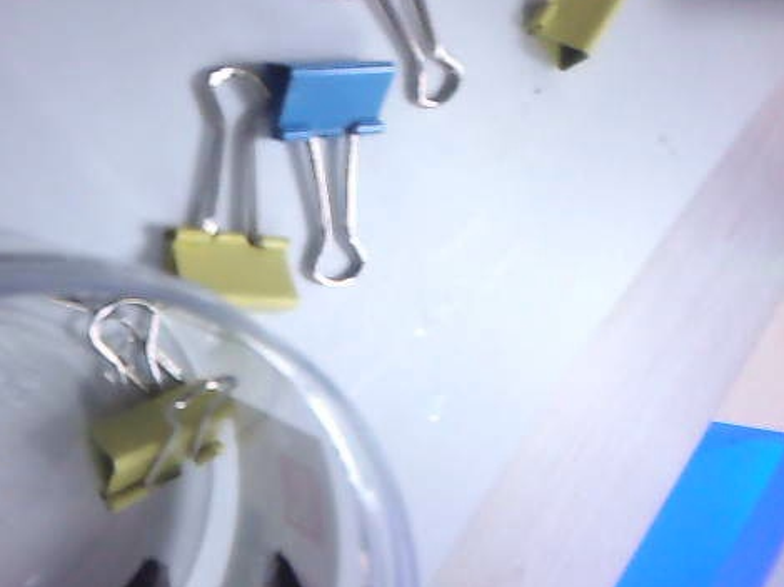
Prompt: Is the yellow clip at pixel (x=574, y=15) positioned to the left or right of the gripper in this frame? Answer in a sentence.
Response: To line up with the yellow clip at pixel (x=574, y=15), the gripper must shift right.

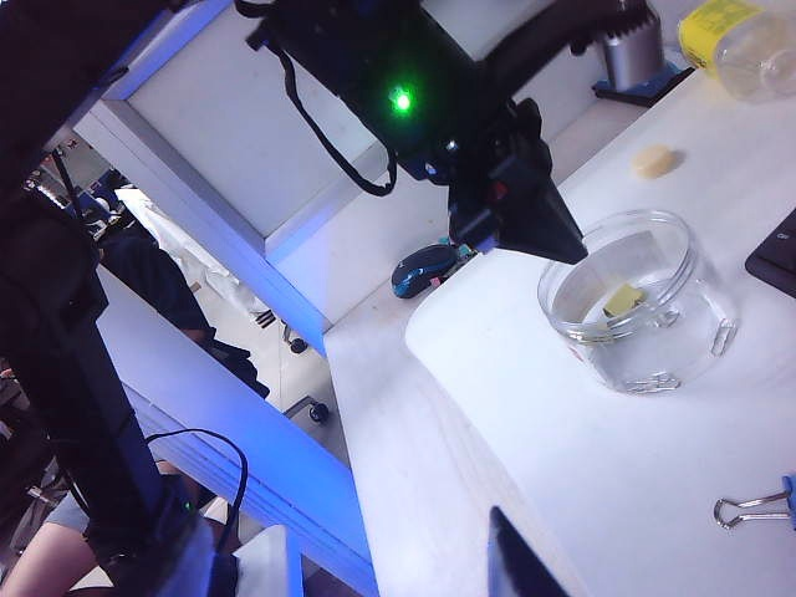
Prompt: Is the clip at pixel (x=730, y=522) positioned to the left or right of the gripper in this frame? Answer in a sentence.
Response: To line up with the clip at pixel (x=730, y=522), the gripper must shift right.

